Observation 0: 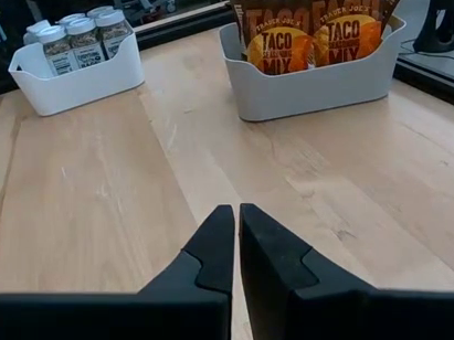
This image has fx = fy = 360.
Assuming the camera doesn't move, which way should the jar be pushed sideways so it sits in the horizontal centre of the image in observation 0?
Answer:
right
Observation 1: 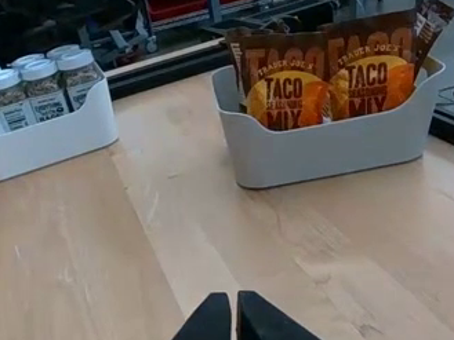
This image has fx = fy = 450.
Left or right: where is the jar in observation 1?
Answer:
left
